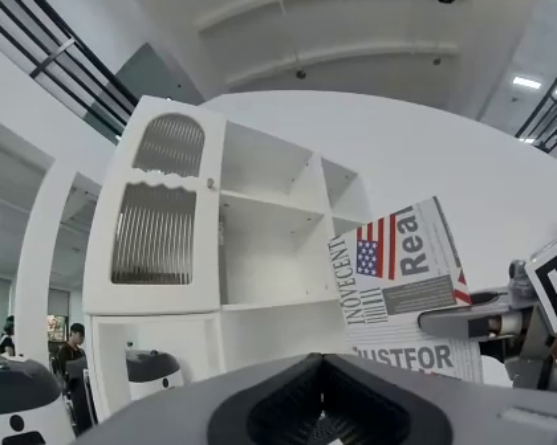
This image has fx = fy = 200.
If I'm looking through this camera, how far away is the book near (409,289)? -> 0.195 metres
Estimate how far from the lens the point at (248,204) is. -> 0.647 metres
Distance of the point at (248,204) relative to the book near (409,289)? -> 0.532 metres
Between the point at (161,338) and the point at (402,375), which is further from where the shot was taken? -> the point at (161,338)
